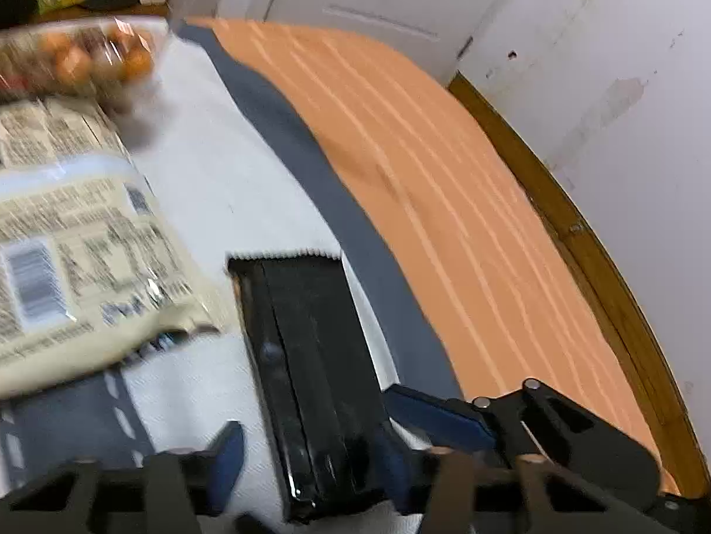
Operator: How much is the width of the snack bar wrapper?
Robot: Approx. 5.1 centimetres.
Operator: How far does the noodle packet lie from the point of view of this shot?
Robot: Approx. 12.6 centimetres.
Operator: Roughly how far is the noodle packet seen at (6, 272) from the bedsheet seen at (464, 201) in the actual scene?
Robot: Approx. 28.5 centimetres.
